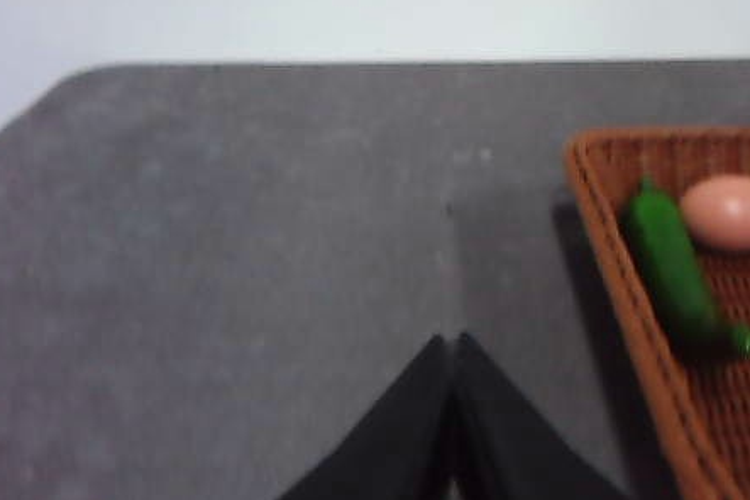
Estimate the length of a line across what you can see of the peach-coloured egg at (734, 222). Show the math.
True size: about 4.3 cm
Edges: (734, 175), (734, 251)
Apparent size = 251 - 175 = 76 px
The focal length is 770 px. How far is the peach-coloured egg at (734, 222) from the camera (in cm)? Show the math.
Distance from the camera = focal length * true size / apparent size = 770 * 4.3 / 76 = 43.6 cm
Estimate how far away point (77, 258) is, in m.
0.451
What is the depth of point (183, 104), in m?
0.659
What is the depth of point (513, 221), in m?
0.491
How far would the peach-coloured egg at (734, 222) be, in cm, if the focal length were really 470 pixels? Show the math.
Distance from the camera = focal length * true size / apparent size = 470 * 4.3 / 76 = 26.6 cm
